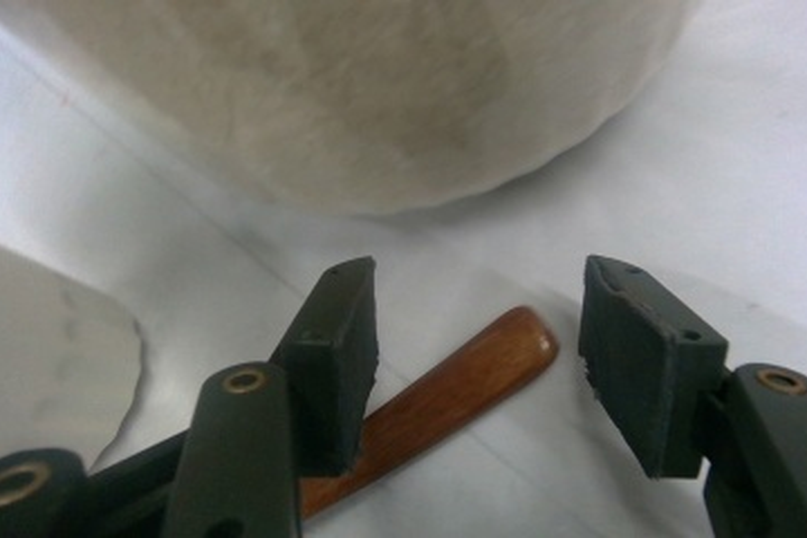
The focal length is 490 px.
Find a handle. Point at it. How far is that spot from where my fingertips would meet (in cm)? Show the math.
Where the fingertips would meet: at (474, 305), depth: about 11.2 cm
Handle: at (456, 393), depth: about 11.1 cm
Ahead = object depth - fingertip depth = 11.1 - 11.2 = -0.1 cm
Right of the fingertips: about -0.4 cm
Down from the fingertips: about 2.0 cm
Total distance = sqrt(ahead^2 + right^2 + down^2) = sqrt((-0.1)^2 + (-0.4)^2 + 2.0^2) = 2.0 cm
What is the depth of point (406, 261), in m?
0.135
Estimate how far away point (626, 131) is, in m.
0.134
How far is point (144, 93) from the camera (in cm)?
8.6
